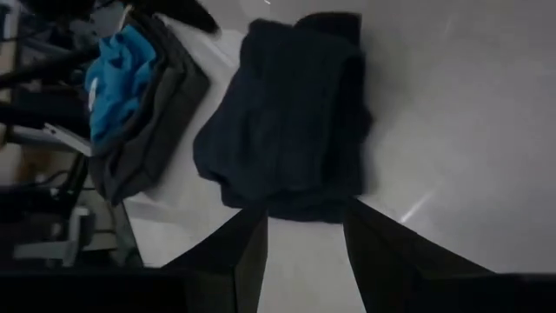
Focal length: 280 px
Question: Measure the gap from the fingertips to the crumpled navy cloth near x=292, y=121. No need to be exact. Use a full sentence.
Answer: The gap from the gripper tips to the crumpled navy cloth near x=292, y=121 is around 0.11 m.

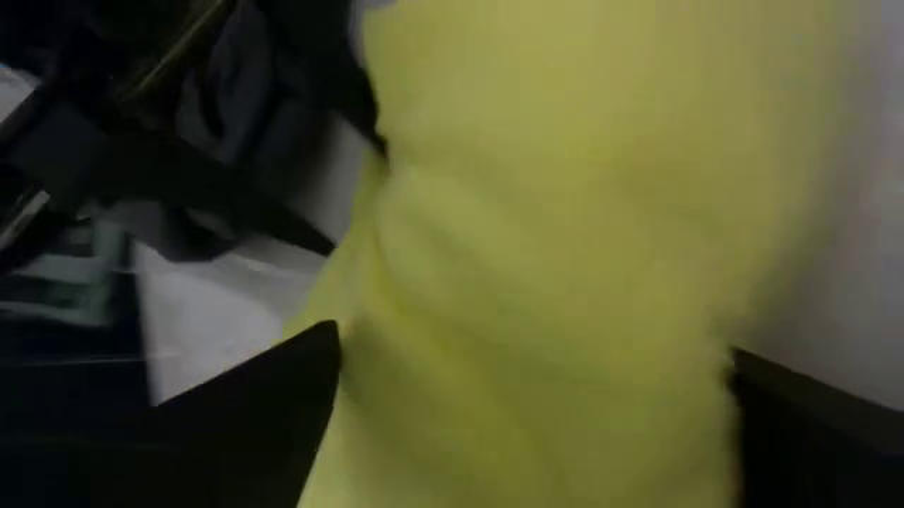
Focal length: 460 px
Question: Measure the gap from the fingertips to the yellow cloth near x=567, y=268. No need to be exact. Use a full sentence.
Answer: The gap from the gripper tips to the yellow cloth near x=567, y=268 is around 0.02 m.

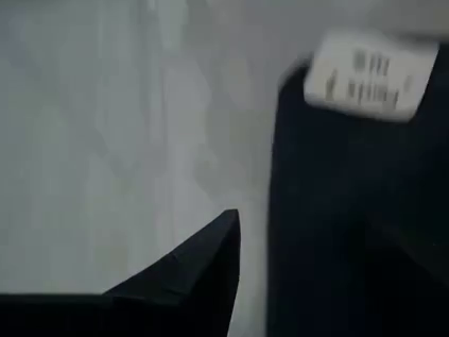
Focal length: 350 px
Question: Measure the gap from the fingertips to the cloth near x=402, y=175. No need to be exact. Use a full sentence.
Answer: The gap from the gripper tips to the cloth near x=402, y=175 is around 0.07 m.

